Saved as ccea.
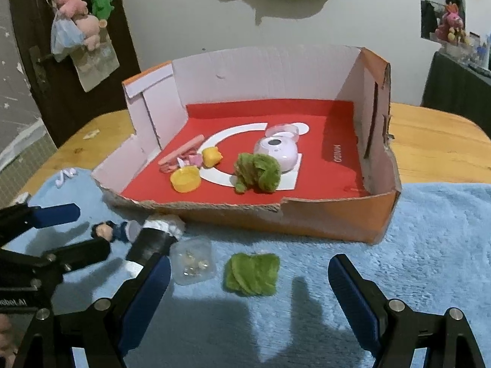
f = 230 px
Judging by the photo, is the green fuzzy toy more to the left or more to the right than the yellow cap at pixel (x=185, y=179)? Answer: right
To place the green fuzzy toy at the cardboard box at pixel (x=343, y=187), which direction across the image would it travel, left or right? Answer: right
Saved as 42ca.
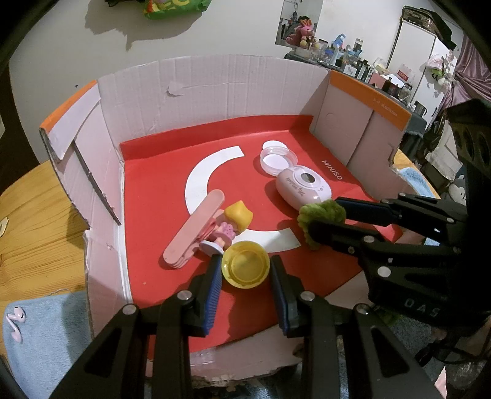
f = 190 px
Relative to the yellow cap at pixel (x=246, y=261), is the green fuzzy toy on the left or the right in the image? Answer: right
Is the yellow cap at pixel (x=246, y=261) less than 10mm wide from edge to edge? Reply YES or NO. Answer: NO.
